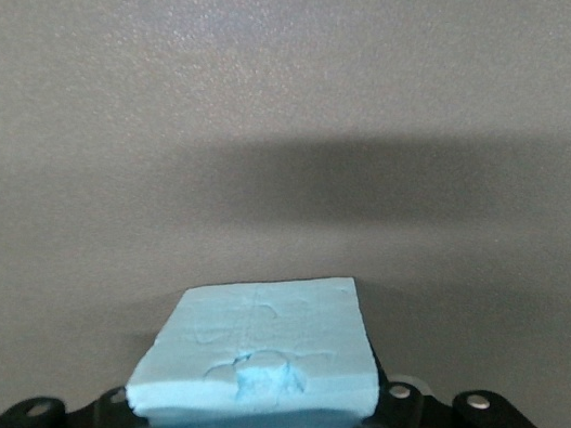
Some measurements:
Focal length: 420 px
Please tell me the depth of point <547, 323> as seen from the camera. Report lengths in centimeters. Leave out the unit. 14.8
I want to know how far the light blue block located at <260, 344> is from the camera. Report lengths in centimeters. Leave out the unit. 11.3
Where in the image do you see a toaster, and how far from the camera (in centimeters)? Not found
Point <13, 55> from point <210, 246>, distance (centimeters)? Leave out the unit. 8.8
